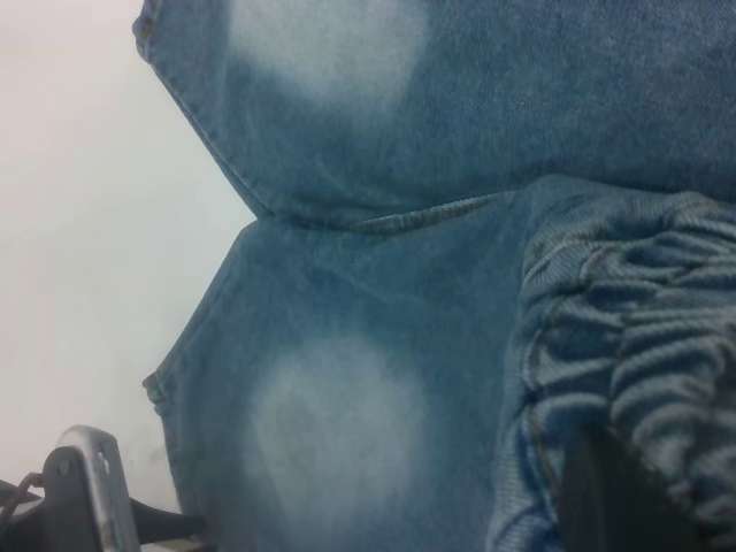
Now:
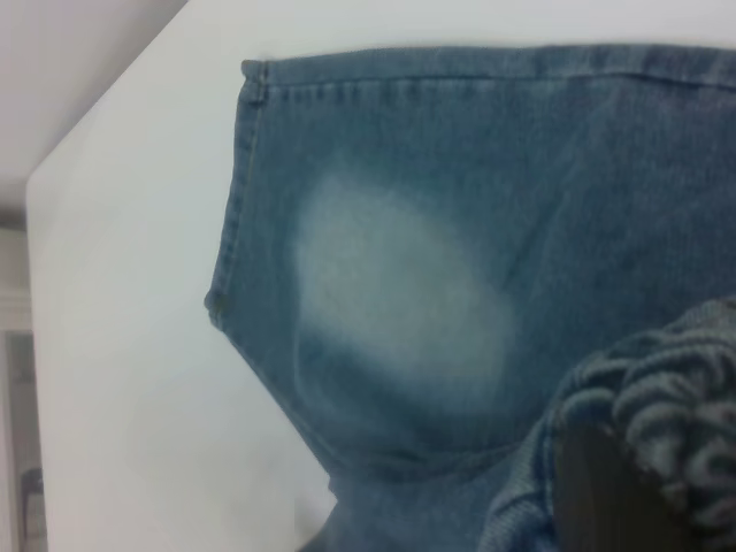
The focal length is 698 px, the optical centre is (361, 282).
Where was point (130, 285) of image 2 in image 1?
[59, 70]
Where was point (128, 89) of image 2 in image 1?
out of view
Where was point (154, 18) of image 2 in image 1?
out of view
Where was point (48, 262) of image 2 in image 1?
out of view
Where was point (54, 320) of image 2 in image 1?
out of view
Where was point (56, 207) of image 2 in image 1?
out of view
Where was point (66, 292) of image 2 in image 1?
out of view
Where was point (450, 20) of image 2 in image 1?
out of view
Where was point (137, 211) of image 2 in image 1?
out of view
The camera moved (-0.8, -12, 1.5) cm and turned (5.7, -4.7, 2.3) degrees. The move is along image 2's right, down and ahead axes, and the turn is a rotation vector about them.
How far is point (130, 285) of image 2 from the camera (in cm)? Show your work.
In image 1: (59, 70)
Lens distortion: small
Without the rotation = (59, 70) rotated by (-5.7, 4.7, -2.3) degrees = (125, 160)
Parallax in y = 160 - 285 = -125 px
Pixels from centre = 160 - 282 = -122 px
Depth = (focal length * move down - pixels from centre * move ahead) / parallax = (698 * (-12) - (-122) * 1.5) / (-125) = (-8376 - (-183)) / (-125) = -8193 / (-125) = 65.5 cm
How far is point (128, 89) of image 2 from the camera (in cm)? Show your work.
In image 1: out of view, so can't triangulate
Depth by eye ~ 65.0 cm
